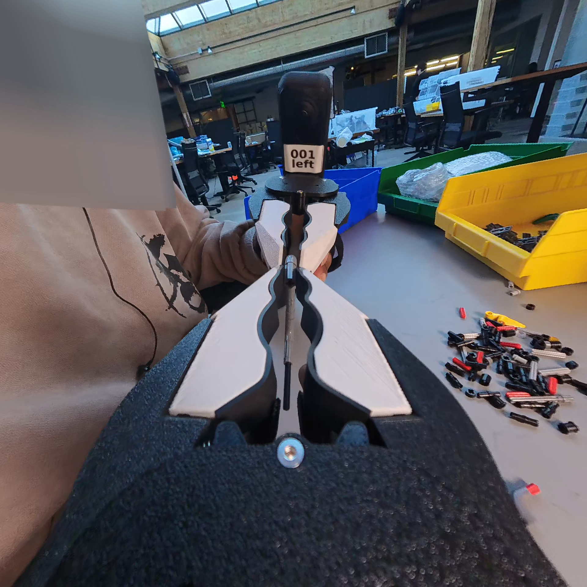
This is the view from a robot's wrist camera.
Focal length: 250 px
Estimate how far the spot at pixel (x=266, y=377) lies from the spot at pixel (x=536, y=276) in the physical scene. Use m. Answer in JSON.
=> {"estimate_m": 0.369}
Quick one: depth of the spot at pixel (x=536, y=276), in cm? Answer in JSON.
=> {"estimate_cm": 29.0}
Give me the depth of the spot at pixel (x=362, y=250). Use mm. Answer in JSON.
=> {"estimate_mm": 476}
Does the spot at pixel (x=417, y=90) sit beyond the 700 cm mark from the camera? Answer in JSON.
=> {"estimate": false}
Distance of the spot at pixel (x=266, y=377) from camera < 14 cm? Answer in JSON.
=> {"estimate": true}
